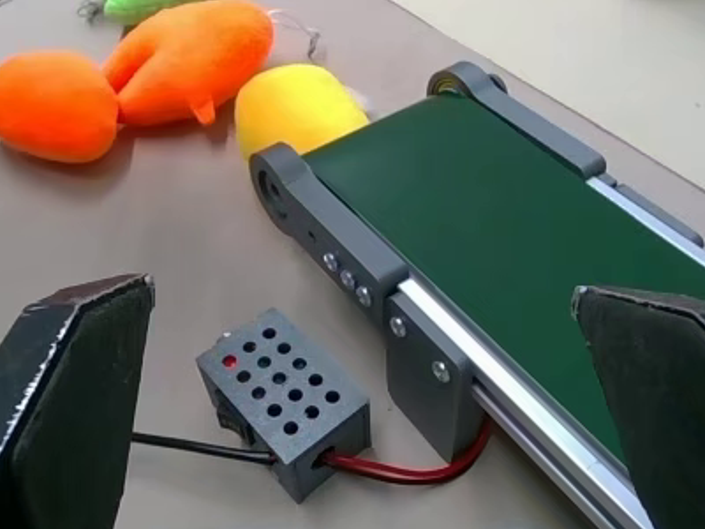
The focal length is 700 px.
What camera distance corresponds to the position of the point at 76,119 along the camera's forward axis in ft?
1.20

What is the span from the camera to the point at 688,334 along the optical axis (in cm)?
7.7

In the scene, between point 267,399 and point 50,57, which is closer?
point 267,399

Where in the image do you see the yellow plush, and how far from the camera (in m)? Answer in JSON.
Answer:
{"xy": [296, 106], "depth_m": 0.354}

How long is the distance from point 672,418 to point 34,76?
38.0 cm

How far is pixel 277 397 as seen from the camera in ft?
0.83

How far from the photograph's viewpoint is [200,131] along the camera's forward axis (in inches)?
16.05

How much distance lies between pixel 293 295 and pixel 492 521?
13.3cm

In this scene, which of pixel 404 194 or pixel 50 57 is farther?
pixel 50 57

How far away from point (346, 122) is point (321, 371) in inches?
5.68

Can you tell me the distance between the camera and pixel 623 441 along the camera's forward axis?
94 millimetres

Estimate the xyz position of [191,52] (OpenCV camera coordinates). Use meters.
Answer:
(-0.093, -0.121, 0.394)

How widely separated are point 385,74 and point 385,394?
23.3 cm

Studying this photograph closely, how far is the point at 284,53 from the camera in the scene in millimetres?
461

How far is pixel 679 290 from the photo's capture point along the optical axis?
0.23 metres

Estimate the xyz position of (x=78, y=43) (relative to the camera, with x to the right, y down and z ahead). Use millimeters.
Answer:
(-194, -157, 481)

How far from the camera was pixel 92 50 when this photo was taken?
0.48 metres

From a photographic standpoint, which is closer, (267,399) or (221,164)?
(267,399)
